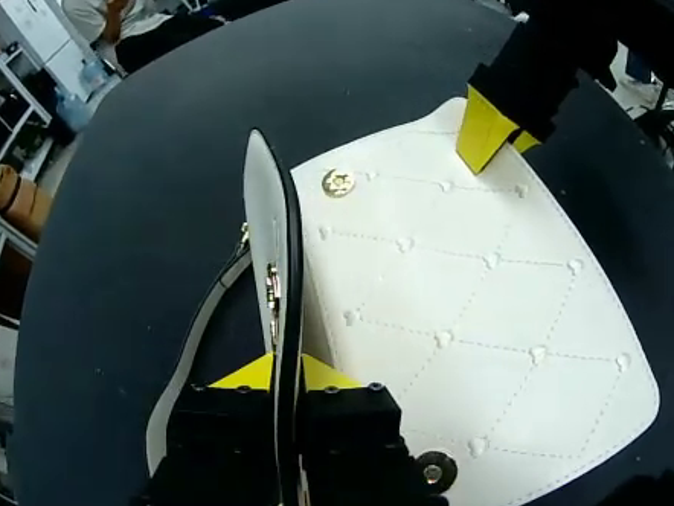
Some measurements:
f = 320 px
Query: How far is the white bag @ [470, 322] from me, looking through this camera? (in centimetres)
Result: About 12.6 centimetres from the camera.
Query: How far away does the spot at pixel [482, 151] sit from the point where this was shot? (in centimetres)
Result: The depth is 14.4 centimetres.
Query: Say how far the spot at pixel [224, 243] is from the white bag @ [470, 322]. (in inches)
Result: I'd say 6.7 inches.
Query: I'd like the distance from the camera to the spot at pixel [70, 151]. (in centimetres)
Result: Roughly 234.8 centimetres.
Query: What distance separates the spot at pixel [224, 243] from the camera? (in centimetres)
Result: That's 22.1 centimetres.
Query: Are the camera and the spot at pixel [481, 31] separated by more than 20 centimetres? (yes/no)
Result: Yes
